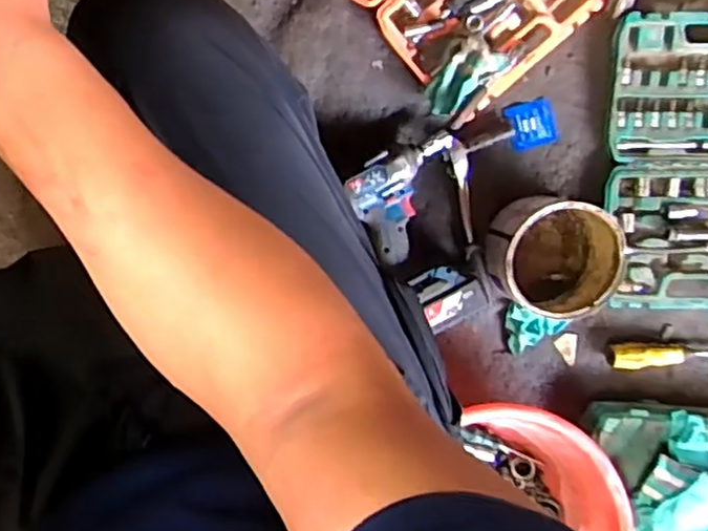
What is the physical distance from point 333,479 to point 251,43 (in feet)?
1.178

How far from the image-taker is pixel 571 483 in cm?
105.3

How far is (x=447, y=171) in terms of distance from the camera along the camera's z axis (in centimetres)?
98.2

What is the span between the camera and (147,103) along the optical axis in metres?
0.469

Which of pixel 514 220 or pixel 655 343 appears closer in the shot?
pixel 514 220

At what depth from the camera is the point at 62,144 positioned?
334mm

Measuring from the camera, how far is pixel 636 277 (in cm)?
103.2

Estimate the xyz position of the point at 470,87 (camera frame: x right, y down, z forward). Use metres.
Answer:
(0.141, -0.233, 0.921)

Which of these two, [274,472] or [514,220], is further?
[514,220]

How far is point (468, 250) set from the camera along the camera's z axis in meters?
1.002

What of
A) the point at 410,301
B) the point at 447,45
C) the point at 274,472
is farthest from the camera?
the point at 447,45

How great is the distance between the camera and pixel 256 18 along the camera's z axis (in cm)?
92.0

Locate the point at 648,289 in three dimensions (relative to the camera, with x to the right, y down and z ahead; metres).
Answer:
(0.384, 0.028, 1.024)

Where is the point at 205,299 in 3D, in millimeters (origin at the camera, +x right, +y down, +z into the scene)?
(-81, 18, 354)

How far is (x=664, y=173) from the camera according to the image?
1.014 m

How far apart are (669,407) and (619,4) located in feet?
1.831

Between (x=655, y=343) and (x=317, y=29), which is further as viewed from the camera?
(x=655, y=343)

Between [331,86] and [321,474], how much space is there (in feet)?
2.365

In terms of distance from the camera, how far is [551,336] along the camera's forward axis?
1.084 meters

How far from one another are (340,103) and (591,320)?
0.493 m

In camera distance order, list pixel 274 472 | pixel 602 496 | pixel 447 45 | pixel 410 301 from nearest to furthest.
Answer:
pixel 274 472 → pixel 410 301 → pixel 447 45 → pixel 602 496

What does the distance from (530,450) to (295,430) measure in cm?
79.9

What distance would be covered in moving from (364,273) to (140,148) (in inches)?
9.02
